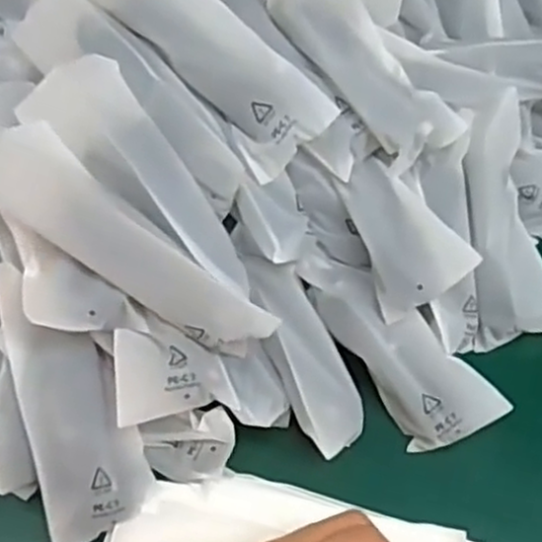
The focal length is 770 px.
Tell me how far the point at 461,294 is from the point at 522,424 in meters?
0.088

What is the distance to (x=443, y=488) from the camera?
0.427 m

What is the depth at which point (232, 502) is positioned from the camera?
417mm

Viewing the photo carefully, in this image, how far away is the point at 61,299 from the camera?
0.402 metres

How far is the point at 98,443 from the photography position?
16.21 inches

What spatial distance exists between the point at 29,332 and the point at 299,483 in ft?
0.557

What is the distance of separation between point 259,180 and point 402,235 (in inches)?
3.45

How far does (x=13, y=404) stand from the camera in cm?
41.8

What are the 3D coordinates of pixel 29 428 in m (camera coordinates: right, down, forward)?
(-0.127, 0.085, 0.413)

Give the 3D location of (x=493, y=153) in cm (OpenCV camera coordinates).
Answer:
(13.2, -6.9, 45.2)

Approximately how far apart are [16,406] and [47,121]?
0.150 meters

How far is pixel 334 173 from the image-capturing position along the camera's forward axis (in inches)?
17.56

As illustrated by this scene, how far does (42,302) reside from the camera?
40.0cm

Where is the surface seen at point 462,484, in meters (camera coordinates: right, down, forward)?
(0.112, 0.124, 0.428)

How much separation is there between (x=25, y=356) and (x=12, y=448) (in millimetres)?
49

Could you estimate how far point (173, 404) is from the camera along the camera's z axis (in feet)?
1.307

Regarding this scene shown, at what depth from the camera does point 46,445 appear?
0.411 m

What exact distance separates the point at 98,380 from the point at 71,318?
0.043 m
